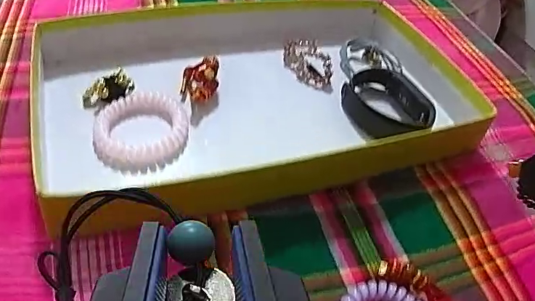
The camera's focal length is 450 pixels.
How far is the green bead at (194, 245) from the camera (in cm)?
12.4
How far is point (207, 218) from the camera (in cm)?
21.7
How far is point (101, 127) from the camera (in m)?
0.25
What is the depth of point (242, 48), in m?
0.33
